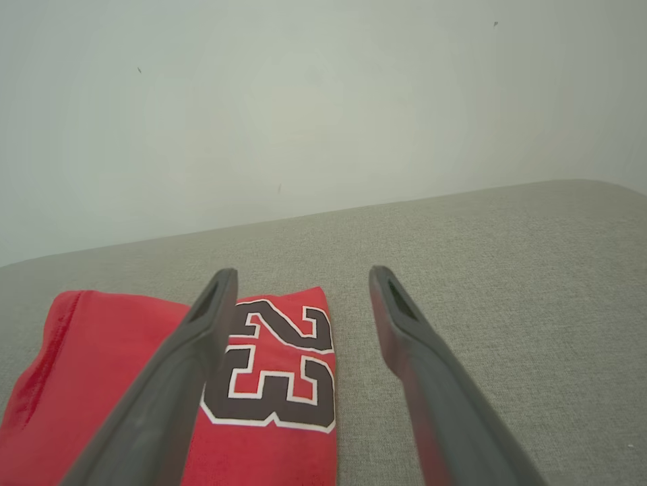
Let me know the depth of the spot at x=119, y=332. Report lengths in cm.
22.7 cm.
I want to know how far the spot at x=464, y=319 is from the camera. Report lengths in cm.
24.1 cm.
Check whether the spot at x=32, y=93 lies at a greater depth than the spot at x=63, y=237. Reply YES or NO.
NO.
Identify whichever of the spot at x=244, y=284 and the spot at x=18, y=58 lies farther from the camera.
The spot at x=18, y=58.
